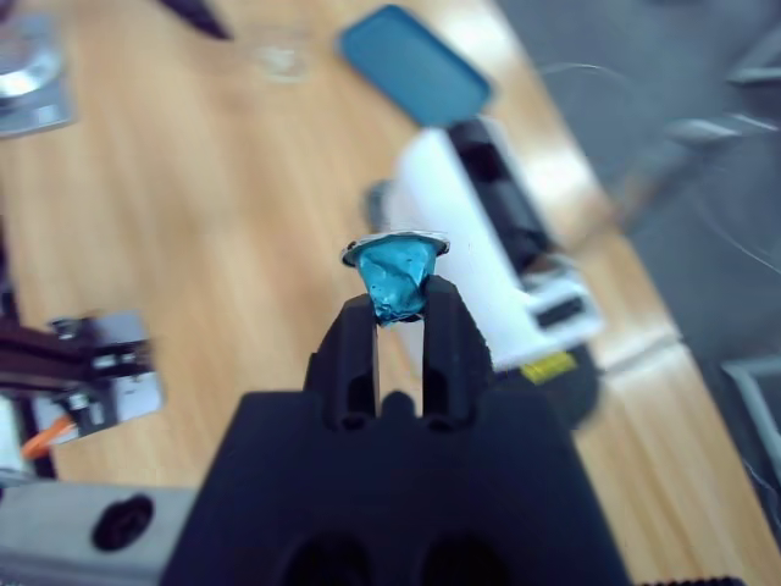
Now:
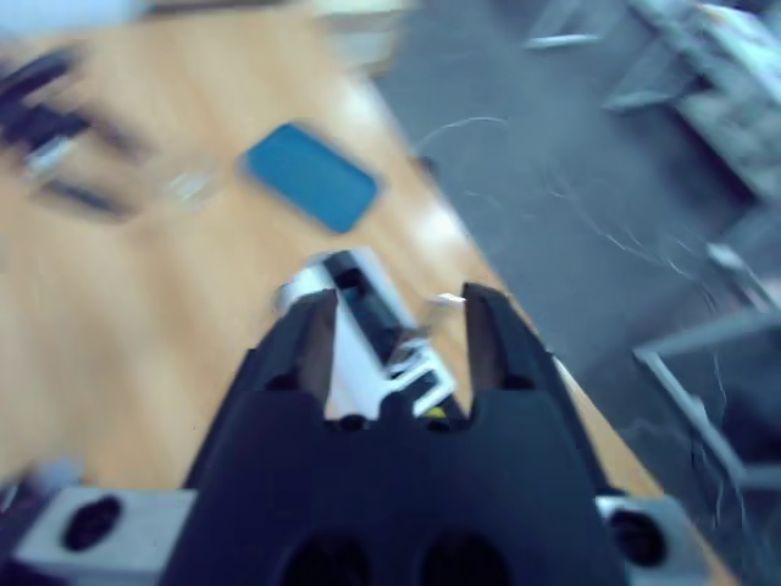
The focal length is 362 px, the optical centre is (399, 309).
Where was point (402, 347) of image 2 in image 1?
[543, 257]
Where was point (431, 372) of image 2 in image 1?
[580, 299]
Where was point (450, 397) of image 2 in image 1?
[580, 341]
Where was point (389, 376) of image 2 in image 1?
[525, 288]
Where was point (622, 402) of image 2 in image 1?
hidden
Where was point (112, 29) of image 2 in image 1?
out of view
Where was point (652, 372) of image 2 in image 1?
[739, 393]
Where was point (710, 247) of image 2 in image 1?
out of view
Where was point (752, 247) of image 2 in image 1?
out of view
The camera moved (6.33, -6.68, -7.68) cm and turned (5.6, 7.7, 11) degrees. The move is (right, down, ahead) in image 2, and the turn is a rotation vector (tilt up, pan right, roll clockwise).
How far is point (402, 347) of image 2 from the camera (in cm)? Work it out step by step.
Match in image 1: (543, 257)
Lens distortion: small
Without the rotation = (543, 257) rotated by (-5.6, -7.7, -11) degrees = (480, 273)
Disparity in x = 480 − 402 = 78 px
Pixels from centre = 480 − 399 = 81 px
Depth = (focal length × move right − pixels from centre × move ahead) ÷ disparity = (362 × 6.33 − 81 × (-7.68)) ÷ 78 = (2291.46 − (-622.08)) ÷ 78 = 2913.54 ÷ 78 = 37.4 cm
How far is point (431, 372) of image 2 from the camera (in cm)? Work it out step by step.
Match in image 1: (580, 299)
Lens distortion: small
Without the rotation = (580, 299) rotated by (-5.6, -7.7, -11) degrees = (521, 306)
Disparity in x = 521 − 431 = 90 px
Pixels from centre = 521 − 399 = 122 px
Depth = (focal length × move right − pixels from centre × move ahead) ÷ disparity = (362 × 6.33 − 122 × (-7.68)) ÷ 90 = (2291.46 − (-936.96)) ÷ 90 = 3228.42 ÷ 90 = 35.9 cm
